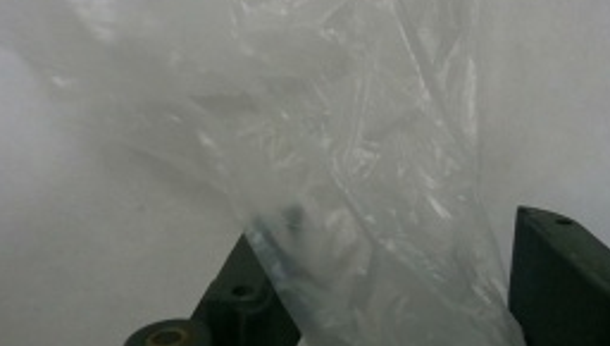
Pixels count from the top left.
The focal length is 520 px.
The spot at pixel [584, 330] is less than 40 mm from camera, true? Reply YES or NO.
Answer: NO.
Need depth of the spot at pixel [13, 263] from the camera. Give it in mm. Just the number.
Answer: 137
Is the spot at pixel [322, 192] at less than 200 mm from the camera? Reply YES or NO.
Answer: YES.
ok so the spot at pixel [584, 246] and the spot at pixel [70, 3], which one is further away from the camera in this shot
Answer: spot at pixel [70, 3]
how far away is the spot at pixel [122, 15] from the camera in this shot
Give it in mm. Just the number.
Answer: 148
Where along the depth axis is the spot at pixel [346, 108], counting from the camera, in mm? Just the number.
Answer: 114
